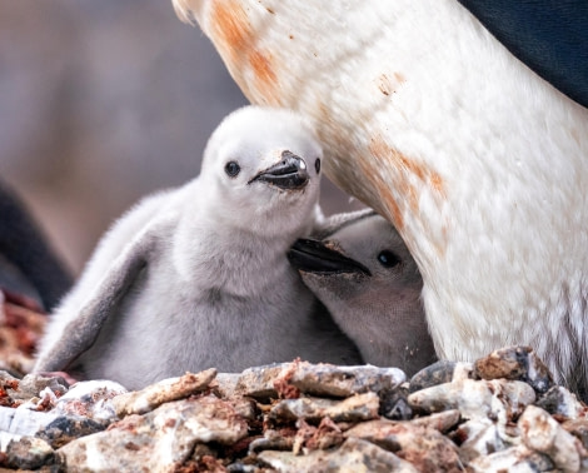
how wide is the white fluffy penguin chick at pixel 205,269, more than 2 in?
Yes
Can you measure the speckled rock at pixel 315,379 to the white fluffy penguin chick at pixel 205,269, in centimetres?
18.9 cm
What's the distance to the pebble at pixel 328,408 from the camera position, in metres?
0.587 m
